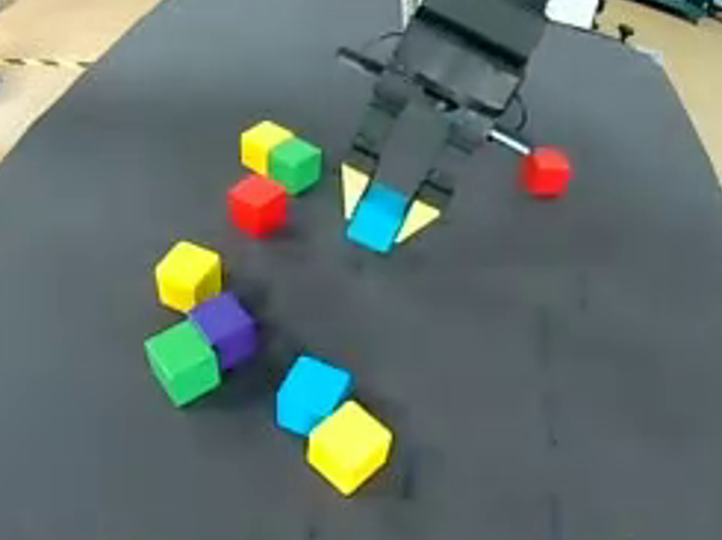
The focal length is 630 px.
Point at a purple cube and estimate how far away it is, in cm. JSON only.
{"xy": [222, 317], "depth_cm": 34.4}
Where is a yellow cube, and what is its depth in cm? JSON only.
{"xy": [352, 444], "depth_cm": 30.7}
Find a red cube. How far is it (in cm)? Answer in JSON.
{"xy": [260, 205], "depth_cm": 41.0}
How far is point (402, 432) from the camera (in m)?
0.351
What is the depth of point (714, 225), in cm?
52.6
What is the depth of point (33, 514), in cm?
28.5
